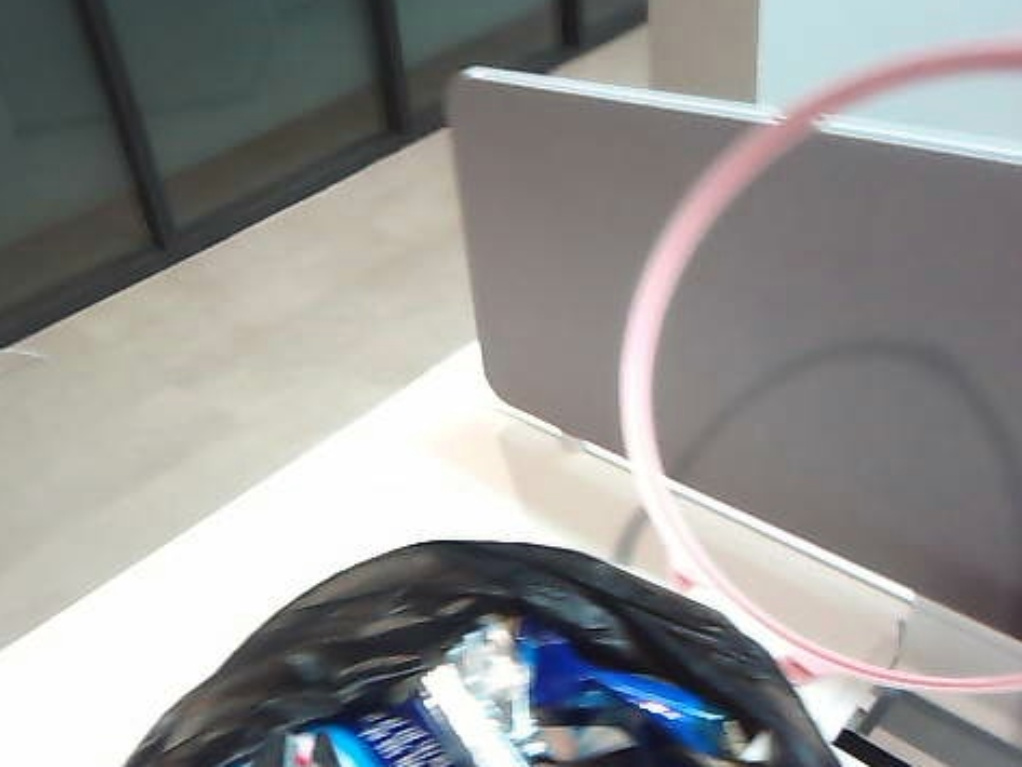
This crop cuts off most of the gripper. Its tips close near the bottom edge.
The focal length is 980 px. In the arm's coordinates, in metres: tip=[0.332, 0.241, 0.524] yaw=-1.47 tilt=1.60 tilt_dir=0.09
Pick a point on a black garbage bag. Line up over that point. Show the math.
Black garbage bag: pixel (364, 634)
Spot straight below the gripper: below the picture
Error right in the picture ≈ -0.040 m
Error up in the picture ≈ 0.214 m
Picture right, in the arm's axes = (cos(yaw), sin(yaw)) = (cos(-1.47), sin(-1.47)) = (0.101, -0.995)
Picture up, in the arm's axes = (-sin(yaw), cos(yaw)) = (0.995, 0.101)
Move = error right · picture right + error up · picture up = -0.040 · (0.101, -0.995) + 0.214 · (0.995, 0.101) = (0.209, 0.061) m
Goal = tip + move = (0.332, 0.241) + (0.209, 0.061) = (0.541, 0.302) m
Distance to move = √(0.209² + 0.061²) = 0.218 m
Lined up before the move (within 0.02 m)? 0.218 ≥ 0.02, so no
